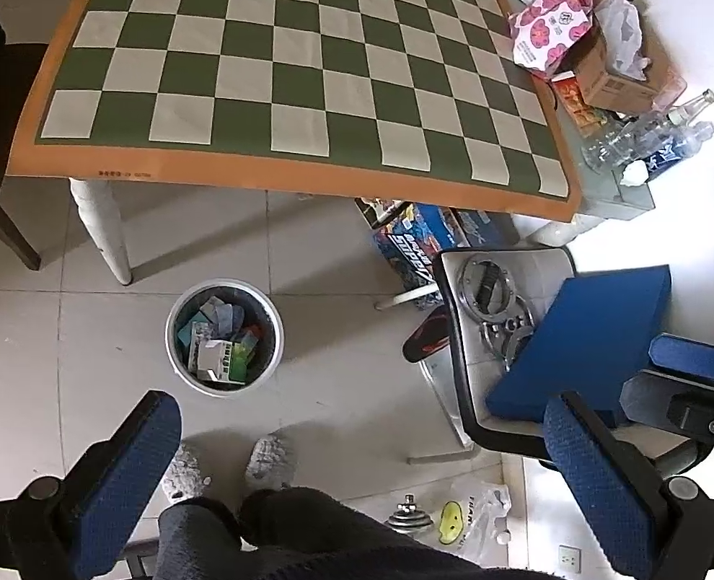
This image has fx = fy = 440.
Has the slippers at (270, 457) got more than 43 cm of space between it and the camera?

yep

